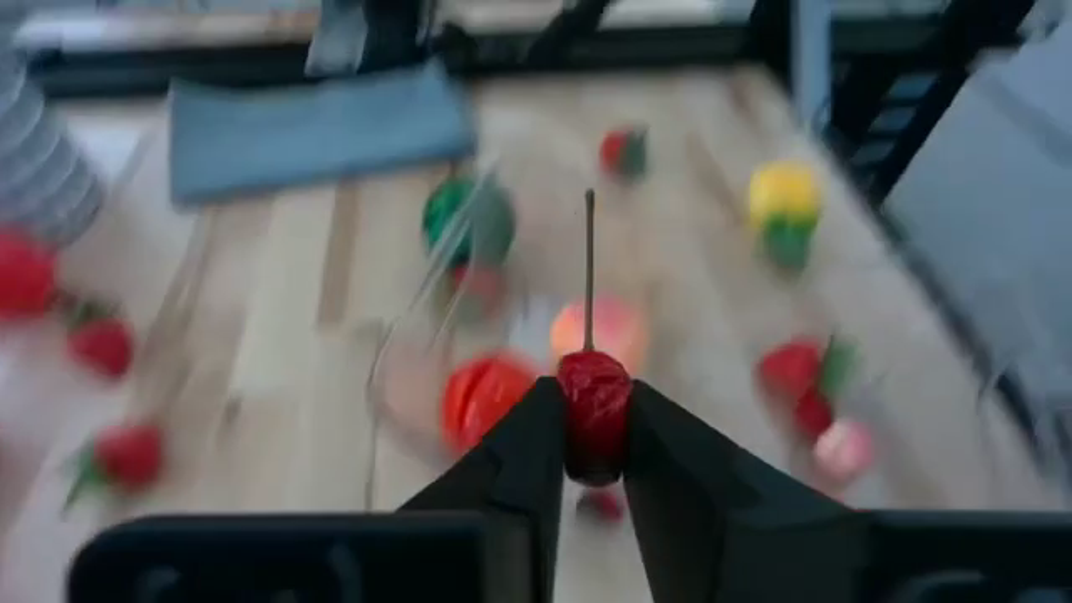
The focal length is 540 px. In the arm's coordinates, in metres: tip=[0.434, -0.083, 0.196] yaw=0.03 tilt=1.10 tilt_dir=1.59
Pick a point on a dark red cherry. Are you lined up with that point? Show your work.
Dark red cherry: pixel (593, 399)
Going straight down, the gripper lands at: (590, 401)
Error right in the picture ≈ -0.001 m
Error up in the picture ≈ -0.008 m
Picture right, in the arm's axes = (cos(yaw), sin(yaw)) = (cos(0.03), sin(0.03)) = (1.000, 0.030)
Picture up, in the arm's axes = (-sin(yaw), cos(yaw)) = (-0.030, 1.000)
Move = error right × picture right + error up × picture up = -0.001 × (1.000, 0.030) + (-0.008) × (-0.030, 1.000) = (-0.001, -0.008) m
Goal = tip + move = (0.434, -0.083) + (-0.001, -0.008) = (0.433, -0.091) m
Length of the move = √((-0.001)² + (-0.008)²) = 0.008 m
Lined up (within 0.02 m)? 0.008 < 0.02, so yes
